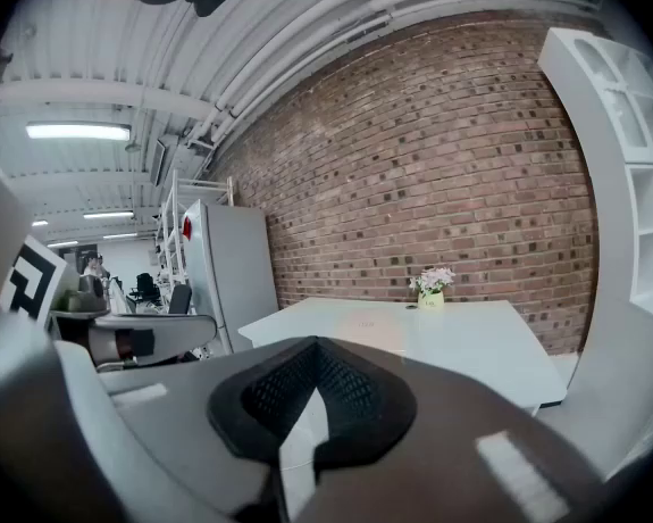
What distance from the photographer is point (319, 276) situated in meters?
1.20

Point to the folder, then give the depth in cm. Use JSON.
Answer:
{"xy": [375, 329], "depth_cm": 55.9}

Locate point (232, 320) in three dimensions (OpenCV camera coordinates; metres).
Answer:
(-0.629, 0.400, 1.035)

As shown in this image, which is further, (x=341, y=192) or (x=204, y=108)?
(x=204, y=108)

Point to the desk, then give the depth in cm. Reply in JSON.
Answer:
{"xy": [463, 337], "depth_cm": 46.6}

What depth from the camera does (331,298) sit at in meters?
1.17

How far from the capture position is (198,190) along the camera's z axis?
1.36 meters

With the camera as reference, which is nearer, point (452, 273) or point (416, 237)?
point (452, 273)

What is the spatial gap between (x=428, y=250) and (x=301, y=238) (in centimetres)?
83.4

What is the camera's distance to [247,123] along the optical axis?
4.737ft

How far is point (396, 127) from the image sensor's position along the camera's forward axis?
2.485 feet

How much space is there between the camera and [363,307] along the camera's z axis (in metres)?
0.92

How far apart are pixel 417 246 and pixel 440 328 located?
421 millimetres

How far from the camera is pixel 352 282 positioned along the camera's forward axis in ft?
3.48

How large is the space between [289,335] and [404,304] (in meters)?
0.60

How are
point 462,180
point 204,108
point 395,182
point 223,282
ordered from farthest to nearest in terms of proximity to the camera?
point 204,108 > point 223,282 > point 395,182 > point 462,180

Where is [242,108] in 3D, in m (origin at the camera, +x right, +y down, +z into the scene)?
(-0.758, -1.395, 1.132)

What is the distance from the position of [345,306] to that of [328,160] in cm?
92.2

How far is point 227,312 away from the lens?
1.01 meters
